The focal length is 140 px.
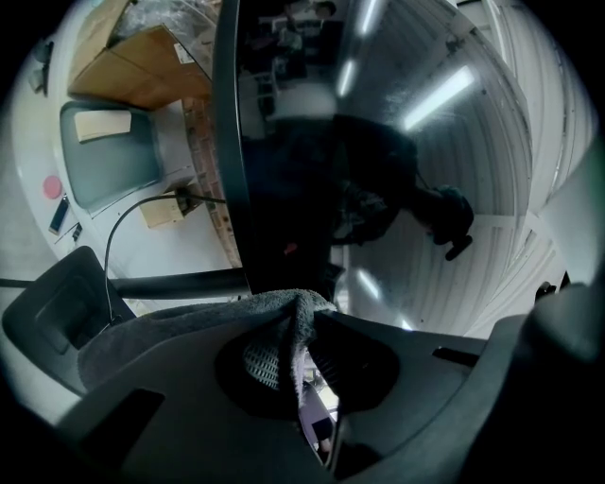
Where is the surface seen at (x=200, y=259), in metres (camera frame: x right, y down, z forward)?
(-0.559, 0.109, 0.700)

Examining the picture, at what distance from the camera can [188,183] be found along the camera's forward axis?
0.429 metres

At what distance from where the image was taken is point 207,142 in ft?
2.071

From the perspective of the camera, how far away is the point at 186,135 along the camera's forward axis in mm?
556

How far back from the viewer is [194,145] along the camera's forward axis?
2.020 feet

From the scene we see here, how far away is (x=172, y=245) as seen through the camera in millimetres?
481

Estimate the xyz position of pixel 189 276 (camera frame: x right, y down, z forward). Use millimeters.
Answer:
(-217, 71, 232)

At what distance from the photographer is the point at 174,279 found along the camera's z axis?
22.3 cm

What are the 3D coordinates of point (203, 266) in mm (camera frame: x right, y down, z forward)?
(-554, 148, 716)

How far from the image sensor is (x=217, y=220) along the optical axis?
93.1 centimetres

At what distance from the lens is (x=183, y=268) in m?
0.539

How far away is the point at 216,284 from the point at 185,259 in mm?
506

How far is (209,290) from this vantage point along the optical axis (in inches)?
9.18
